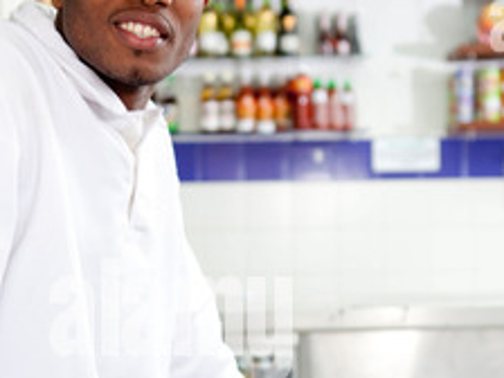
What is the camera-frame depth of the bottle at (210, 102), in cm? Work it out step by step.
Edges: (210, 77), (210, 133)
True size across the line of sight ≈ 30.7 cm
Size in the image = 133 − 77 = 56 px
Focal length ≈ 1070 px
Depth = focal length × true size ÷ size in the image = 1070 × 30.7 ÷ 56 = 586.6 cm
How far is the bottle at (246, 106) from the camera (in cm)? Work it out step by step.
Edges: (246, 84), (246, 134)
True size across the line of sight ≈ 26.9 cm
Size in the image = 134 − 84 = 50 px
Depth = focal length × true size ÷ size in the image = 1070 × 26.9 ÷ 50 = 575.7 cm
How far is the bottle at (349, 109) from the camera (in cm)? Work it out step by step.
Edges: (347, 81), (349, 132)
True size across the line of sight ≈ 28.2 cm
Size in the image = √((349 − 347)² + (132 − 81)²) = 51 px
Depth = focal length × true size ÷ size in the image = 1070 × 28.2 ÷ 51 = 591.6 cm
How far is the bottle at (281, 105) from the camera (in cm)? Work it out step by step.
Edges: (281, 86), (285, 132)
True size across the line of sight ≈ 25.4 cm
Size in the image = √((285 − 281)² + (132 − 86)²) = 46 px
Depth = focal length × true size ÷ size in the image = 1070 × 25.4 ÷ 46 = 590.8 cm
